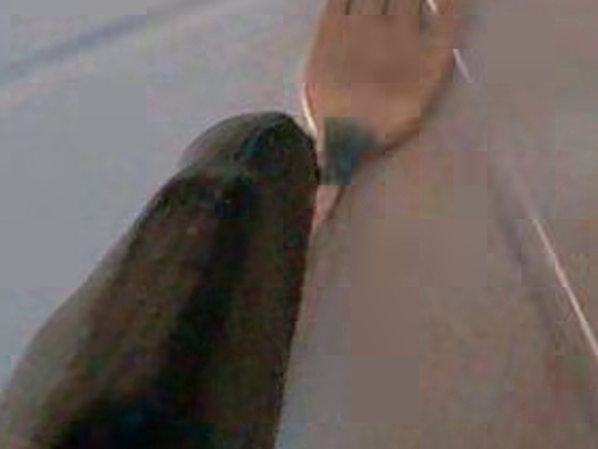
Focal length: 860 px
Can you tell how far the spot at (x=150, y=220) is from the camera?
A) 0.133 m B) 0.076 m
B)
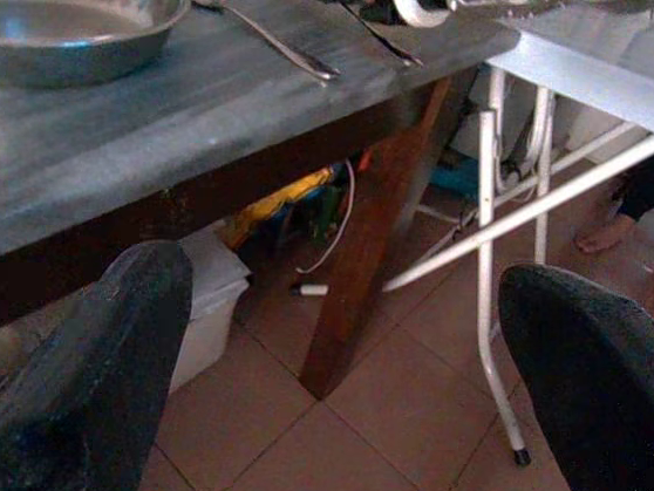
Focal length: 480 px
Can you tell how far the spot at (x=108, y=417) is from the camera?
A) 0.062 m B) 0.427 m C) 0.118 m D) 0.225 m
A)
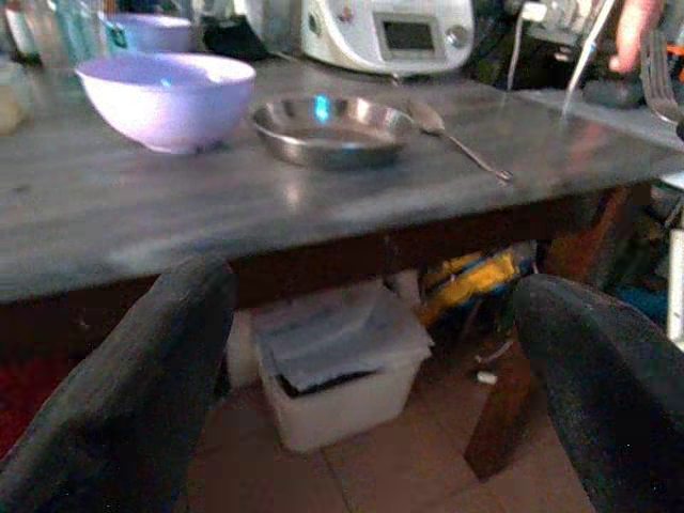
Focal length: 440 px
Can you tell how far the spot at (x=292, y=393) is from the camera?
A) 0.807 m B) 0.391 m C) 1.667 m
A)
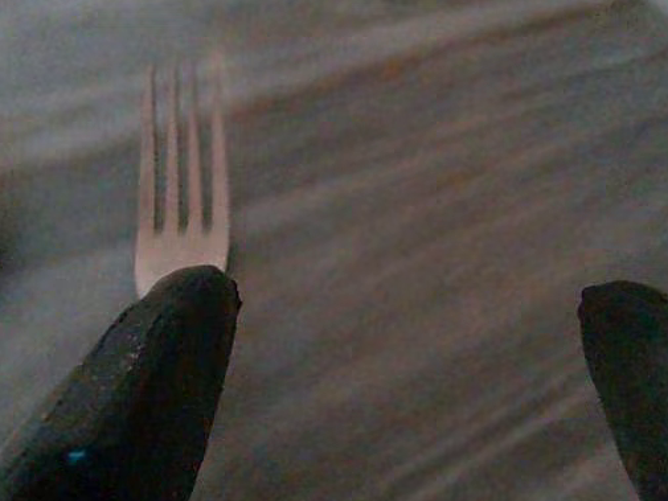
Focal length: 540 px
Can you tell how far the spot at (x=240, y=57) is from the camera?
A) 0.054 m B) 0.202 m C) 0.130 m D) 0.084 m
B)
